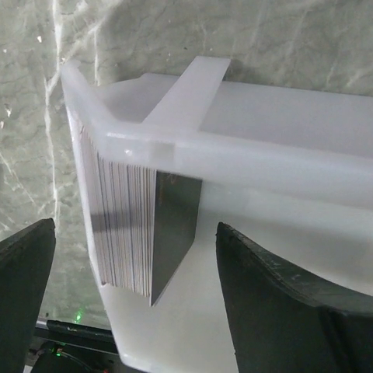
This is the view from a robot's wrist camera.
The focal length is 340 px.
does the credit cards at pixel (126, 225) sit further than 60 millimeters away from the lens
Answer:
Yes.
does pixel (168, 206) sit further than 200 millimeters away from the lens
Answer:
No.
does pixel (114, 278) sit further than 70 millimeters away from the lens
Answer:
Yes.
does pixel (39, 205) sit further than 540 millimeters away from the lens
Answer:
No.
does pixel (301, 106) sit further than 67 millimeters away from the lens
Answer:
Yes.
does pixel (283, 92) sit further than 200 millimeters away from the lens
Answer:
No.
